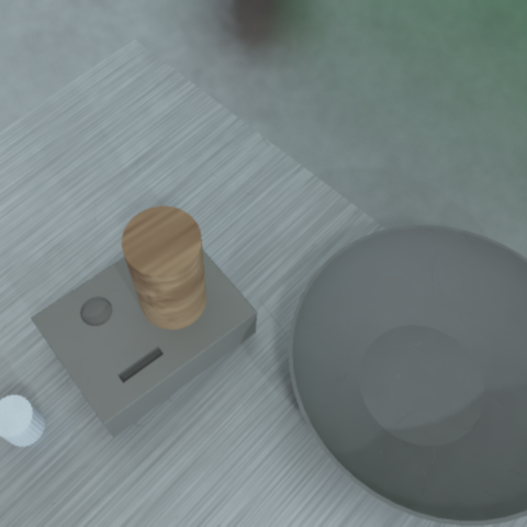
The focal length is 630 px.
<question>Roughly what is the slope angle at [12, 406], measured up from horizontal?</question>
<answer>0°</answer>
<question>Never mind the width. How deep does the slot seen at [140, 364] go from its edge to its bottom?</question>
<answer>0.6 centimetres</answer>
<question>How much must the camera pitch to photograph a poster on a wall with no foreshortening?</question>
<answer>63°</answer>
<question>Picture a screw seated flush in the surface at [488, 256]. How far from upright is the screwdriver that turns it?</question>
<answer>61°</answer>
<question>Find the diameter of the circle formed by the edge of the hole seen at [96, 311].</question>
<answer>1.4 centimetres</answer>
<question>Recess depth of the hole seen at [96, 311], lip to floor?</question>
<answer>0.4 centimetres</answer>
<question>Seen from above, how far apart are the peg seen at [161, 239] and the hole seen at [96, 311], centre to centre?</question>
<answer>3.5 centimetres</answer>
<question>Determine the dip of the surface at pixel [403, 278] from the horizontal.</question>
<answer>40°</answer>
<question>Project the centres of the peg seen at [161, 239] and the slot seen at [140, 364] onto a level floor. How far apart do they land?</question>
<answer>3.3 centimetres</answer>
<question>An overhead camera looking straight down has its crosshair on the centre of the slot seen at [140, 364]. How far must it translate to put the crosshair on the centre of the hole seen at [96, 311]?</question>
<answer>3.3 centimetres</answer>
